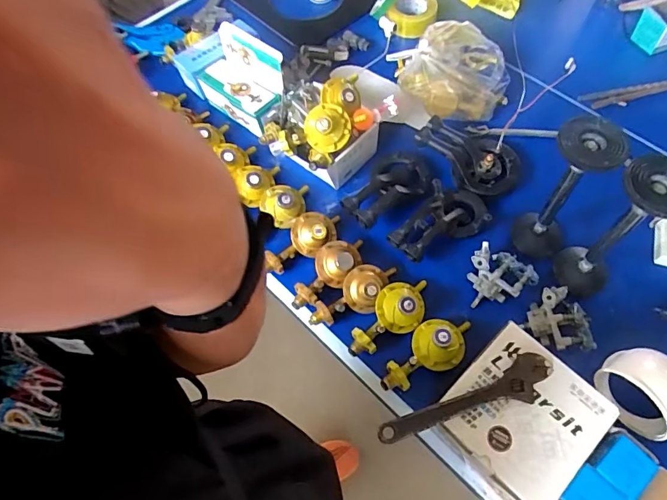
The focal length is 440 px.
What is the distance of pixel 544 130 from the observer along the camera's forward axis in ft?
3.026

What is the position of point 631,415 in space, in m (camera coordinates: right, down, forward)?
(0.448, 0.250, 0.629)

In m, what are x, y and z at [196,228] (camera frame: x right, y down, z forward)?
(-0.041, -0.007, 0.139)

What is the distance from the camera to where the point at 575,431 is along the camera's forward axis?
0.549 metres

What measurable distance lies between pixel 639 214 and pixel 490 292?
256 mm

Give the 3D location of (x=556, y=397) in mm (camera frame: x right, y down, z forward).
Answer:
(300, 198, 570)

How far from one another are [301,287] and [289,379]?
2.665 feet

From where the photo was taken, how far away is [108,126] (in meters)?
0.097

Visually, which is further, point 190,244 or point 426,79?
point 426,79

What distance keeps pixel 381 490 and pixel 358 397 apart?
281mm

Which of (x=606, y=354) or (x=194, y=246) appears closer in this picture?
(x=194, y=246)

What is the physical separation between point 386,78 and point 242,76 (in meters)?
0.334

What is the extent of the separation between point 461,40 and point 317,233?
1.844 ft

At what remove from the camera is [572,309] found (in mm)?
707

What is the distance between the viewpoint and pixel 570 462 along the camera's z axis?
0.536m

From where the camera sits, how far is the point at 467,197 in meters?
0.856

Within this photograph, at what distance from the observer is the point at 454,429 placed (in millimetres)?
570

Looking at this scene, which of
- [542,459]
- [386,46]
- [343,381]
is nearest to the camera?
[542,459]

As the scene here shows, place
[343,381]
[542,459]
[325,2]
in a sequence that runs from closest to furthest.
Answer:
1. [542,459]
2. [325,2]
3. [343,381]

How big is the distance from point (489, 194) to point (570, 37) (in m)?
0.667

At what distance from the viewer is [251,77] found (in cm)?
99.1

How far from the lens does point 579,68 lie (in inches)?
44.73

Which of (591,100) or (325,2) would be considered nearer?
(591,100)
